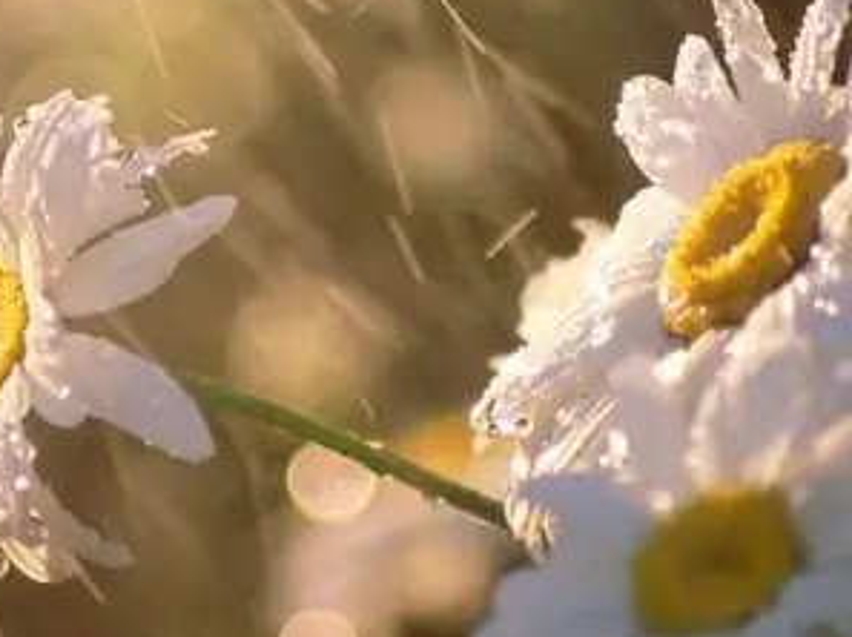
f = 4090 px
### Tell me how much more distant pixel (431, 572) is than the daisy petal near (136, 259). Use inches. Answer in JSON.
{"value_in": 5.3}

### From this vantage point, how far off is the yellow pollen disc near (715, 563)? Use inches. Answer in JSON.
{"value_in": 13.6}

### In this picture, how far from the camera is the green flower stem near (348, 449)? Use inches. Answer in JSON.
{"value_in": 14.1}

